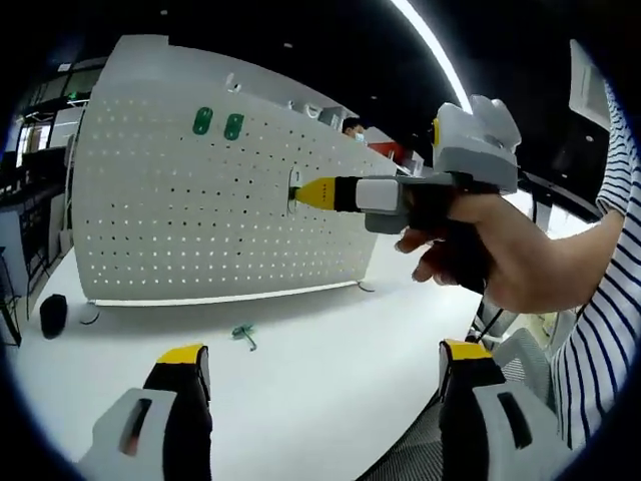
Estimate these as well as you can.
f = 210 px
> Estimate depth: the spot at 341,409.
0.217 metres
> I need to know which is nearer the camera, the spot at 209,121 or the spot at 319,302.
The spot at 209,121
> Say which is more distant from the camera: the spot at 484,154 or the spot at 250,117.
The spot at 250,117
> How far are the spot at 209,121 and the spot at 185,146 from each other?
0.052 metres
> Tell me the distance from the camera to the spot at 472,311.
0.604 metres
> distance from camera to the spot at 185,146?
0.240 metres
